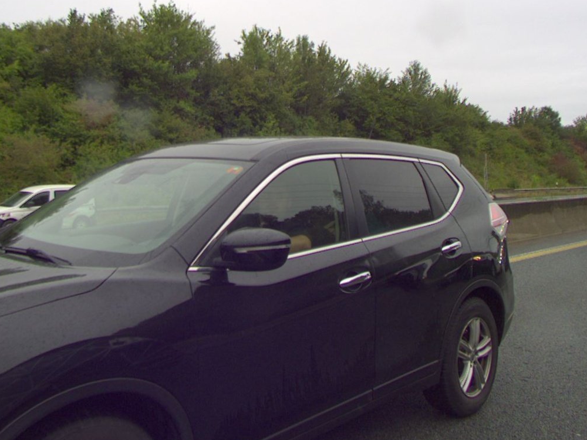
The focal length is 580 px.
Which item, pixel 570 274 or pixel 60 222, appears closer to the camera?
pixel 60 222

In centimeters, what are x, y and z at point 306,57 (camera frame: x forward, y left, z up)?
(5097, -105, 1380)

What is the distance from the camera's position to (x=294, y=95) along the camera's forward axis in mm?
52570

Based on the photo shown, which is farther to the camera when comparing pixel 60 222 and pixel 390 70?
pixel 390 70

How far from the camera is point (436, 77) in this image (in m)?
60.5

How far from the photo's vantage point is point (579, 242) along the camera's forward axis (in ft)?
42.3

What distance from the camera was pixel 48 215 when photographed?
3.20 m

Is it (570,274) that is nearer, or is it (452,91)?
(570,274)

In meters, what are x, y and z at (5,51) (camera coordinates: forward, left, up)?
(31.61, 16.81, 9.44)

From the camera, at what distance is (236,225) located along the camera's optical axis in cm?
370

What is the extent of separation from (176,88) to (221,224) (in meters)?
38.0

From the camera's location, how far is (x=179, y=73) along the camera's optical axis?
132 feet

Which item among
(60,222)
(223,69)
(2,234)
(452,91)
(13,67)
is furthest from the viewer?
(452,91)

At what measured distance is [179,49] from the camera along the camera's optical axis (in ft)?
130

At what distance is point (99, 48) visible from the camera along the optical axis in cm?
4088

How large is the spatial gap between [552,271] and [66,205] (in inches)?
310

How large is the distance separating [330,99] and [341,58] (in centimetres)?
933

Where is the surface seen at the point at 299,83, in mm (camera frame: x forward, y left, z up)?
(47526, -419, 10816)

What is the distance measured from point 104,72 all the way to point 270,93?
45.3ft

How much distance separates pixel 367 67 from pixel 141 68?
32.6m

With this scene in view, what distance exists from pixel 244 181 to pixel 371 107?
175ft

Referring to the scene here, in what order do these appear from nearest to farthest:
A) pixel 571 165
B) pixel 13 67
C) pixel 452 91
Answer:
pixel 13 67 < pixel 452 91 < pixel 571 165

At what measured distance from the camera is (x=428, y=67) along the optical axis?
202 ft
